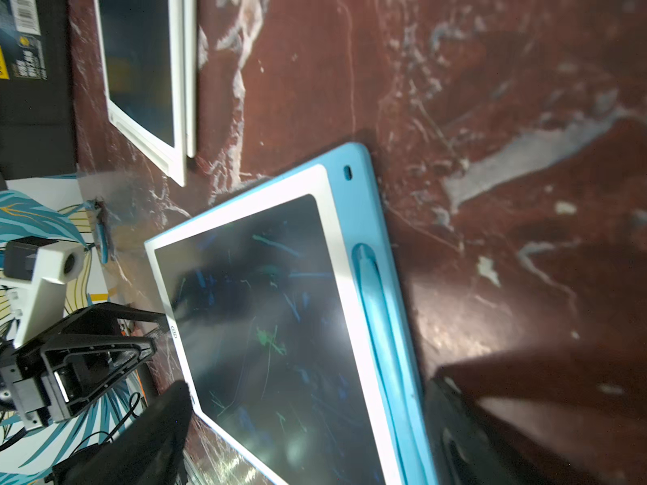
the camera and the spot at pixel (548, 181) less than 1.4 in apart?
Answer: no
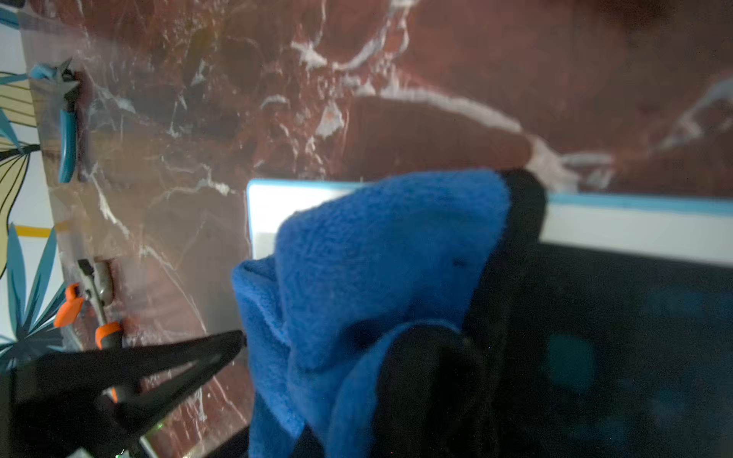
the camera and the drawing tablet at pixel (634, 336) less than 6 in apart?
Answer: yes
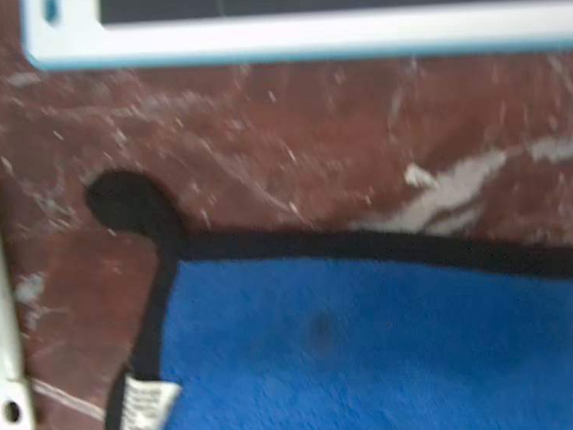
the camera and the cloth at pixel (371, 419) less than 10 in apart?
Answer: yes
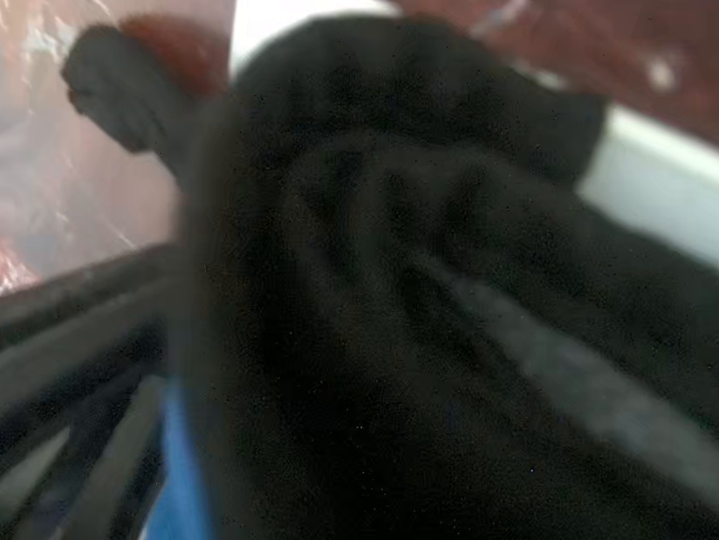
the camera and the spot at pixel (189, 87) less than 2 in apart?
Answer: no
